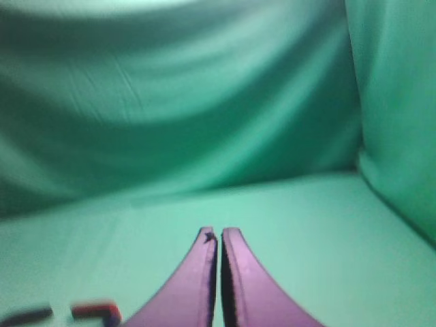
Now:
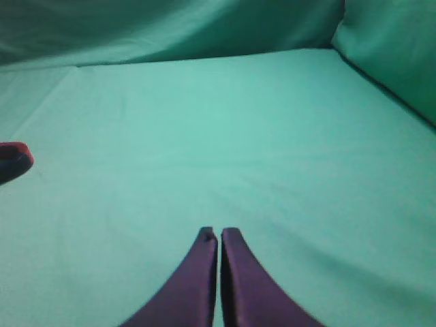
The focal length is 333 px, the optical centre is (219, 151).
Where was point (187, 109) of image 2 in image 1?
hidden
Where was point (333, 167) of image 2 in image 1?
out of view
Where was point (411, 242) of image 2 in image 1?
out of view
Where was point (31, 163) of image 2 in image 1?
out of view
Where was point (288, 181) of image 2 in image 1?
out of view
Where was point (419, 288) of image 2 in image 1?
out of view
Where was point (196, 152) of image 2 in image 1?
out of view
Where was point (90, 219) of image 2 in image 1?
out of view
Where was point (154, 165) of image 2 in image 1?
out of view
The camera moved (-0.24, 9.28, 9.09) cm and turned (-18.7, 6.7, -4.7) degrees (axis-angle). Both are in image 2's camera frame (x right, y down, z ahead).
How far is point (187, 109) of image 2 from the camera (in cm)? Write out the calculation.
In image 1: hidden, so can't triangulate
Estimated depth ≈ 49.2 cm
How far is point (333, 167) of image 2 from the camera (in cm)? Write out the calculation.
In image 1: out of view, so can't triangulate
Estimated depth ≈ 37.4 cm
